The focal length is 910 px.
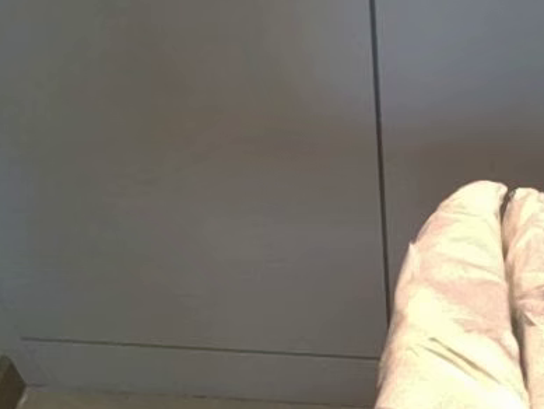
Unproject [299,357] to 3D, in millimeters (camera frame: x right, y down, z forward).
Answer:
(32, 186, 1126)

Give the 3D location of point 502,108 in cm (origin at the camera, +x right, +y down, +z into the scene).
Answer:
(20.3, -8.7, 80.8)

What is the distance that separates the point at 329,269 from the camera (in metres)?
1.000

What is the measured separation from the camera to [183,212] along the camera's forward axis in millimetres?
973

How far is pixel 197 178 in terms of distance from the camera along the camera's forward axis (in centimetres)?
93.6

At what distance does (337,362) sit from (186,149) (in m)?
0.362

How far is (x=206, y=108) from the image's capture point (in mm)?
867

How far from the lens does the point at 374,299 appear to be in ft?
3.327

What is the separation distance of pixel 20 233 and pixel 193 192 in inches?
8.28

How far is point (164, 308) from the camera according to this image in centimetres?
109.6

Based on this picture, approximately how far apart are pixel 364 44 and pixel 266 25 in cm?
8.3

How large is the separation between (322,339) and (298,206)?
225 mm

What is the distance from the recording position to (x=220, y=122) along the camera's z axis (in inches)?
34.58

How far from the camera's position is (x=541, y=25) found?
743mm

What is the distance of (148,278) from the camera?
1061 millimetres

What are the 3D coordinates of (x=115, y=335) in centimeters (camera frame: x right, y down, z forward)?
(-18.9, 15.9, 115.3)
